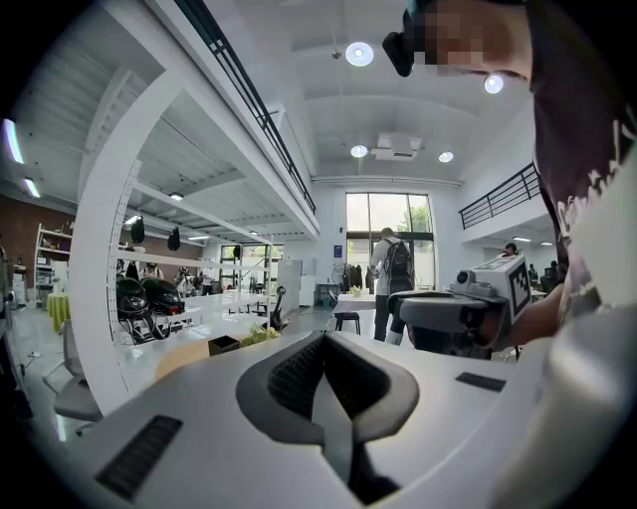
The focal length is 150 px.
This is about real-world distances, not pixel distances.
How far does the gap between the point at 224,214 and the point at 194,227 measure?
251.8cm

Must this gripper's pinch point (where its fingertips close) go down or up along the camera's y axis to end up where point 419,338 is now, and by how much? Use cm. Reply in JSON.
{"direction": "down", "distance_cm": 5.5}

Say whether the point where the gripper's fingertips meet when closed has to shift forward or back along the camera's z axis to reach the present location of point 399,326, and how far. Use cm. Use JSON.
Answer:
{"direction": "forward", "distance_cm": 4.8}

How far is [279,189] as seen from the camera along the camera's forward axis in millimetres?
2310

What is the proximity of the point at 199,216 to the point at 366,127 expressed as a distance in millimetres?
5182

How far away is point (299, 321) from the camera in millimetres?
3344

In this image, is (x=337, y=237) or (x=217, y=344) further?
(x=337, y=237)

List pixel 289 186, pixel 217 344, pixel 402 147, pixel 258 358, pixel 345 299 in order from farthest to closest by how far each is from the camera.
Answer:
pixel 402 147, pixel 289 186, pixel 345 299, pixel 217 344, pixel 258 358

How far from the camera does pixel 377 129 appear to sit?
147.93 inches

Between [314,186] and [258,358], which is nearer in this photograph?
[258,358]

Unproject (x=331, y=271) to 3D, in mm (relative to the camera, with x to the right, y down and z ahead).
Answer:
(420, 600, 5277)

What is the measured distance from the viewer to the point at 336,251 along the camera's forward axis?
5365mm

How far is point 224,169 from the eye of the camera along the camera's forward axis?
1.924 metres

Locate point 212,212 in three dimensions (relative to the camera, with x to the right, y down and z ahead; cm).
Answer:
(-283.3, -113.1, 339.2)

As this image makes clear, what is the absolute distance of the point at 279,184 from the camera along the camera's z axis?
7.558 feet

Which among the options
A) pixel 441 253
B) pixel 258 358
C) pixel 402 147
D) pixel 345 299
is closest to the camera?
pixel 258 358

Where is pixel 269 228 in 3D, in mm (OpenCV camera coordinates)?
(-1654, -878, 4710)

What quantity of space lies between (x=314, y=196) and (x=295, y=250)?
2.278 m

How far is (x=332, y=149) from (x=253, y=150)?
14.353ft

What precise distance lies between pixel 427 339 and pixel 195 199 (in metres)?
4.017

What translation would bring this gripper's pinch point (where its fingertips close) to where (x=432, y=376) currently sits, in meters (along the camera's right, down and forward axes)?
(0.039, -0.002, -0.066)

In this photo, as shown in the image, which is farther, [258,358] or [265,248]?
[265,248]

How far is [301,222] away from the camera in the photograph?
3654 millimetres

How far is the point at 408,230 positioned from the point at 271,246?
521.0cm

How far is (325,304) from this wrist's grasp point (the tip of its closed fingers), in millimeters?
4843

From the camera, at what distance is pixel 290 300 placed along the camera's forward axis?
4.885m

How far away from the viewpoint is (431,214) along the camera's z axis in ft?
16.578
